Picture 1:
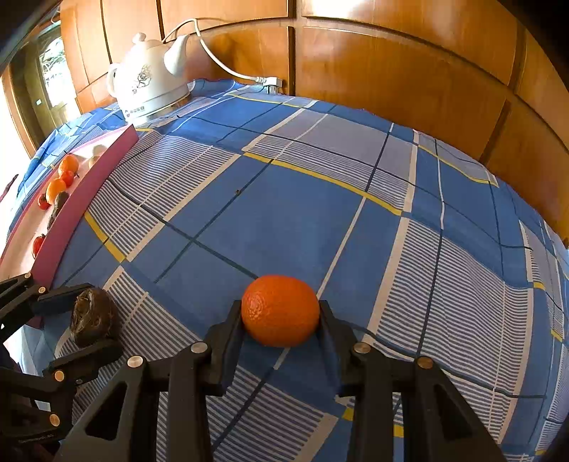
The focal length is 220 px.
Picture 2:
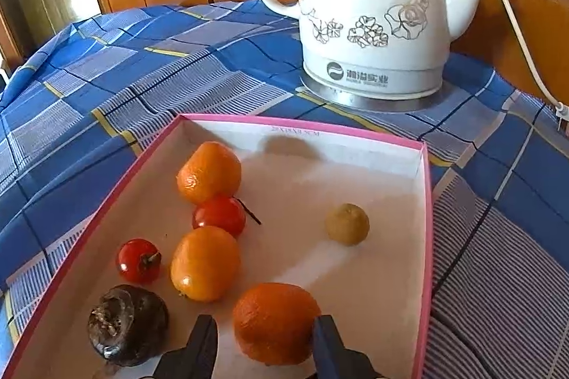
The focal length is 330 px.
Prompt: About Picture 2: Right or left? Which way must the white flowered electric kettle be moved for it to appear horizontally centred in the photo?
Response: Left.

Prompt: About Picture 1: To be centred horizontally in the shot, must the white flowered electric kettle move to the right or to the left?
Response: Right.

